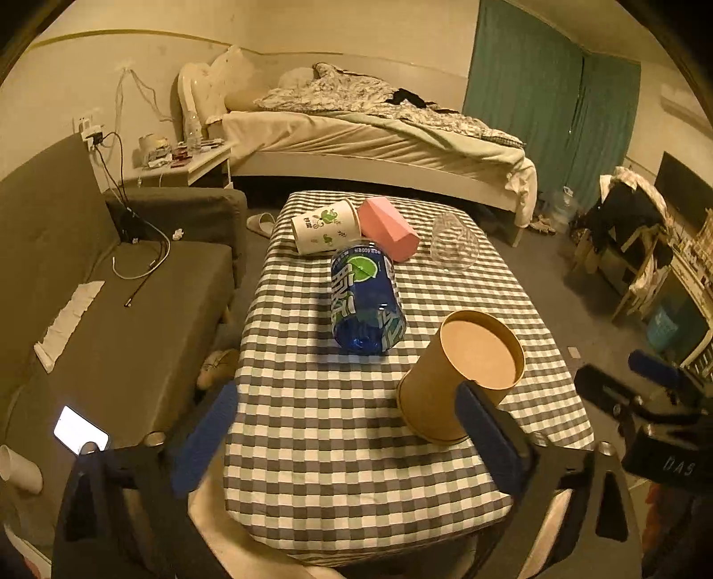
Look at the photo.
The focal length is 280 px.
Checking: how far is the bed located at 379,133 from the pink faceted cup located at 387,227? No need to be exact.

around 1145 mm

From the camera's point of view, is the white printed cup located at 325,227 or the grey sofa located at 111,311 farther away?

the grey sofa

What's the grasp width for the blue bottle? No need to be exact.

around 62 mm

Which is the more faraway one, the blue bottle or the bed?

the bed

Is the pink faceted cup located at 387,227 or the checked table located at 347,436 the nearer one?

the checked table

